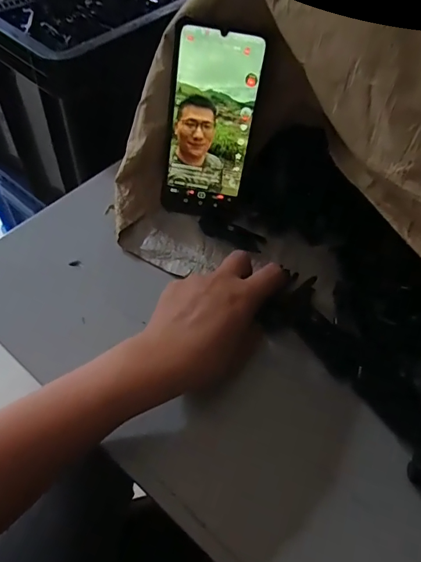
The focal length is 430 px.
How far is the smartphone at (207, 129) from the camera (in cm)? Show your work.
Opposite edges: (223, 31), (188, 213)
True span across the view ≈ 16.8 cm
Apparent span = √((223 − 188)² + (213 − 31)²) = 185 px
Distance = focal length × true span ÷ apparent span = 430 × 16.8 ÷ 185 = 39.0 cm
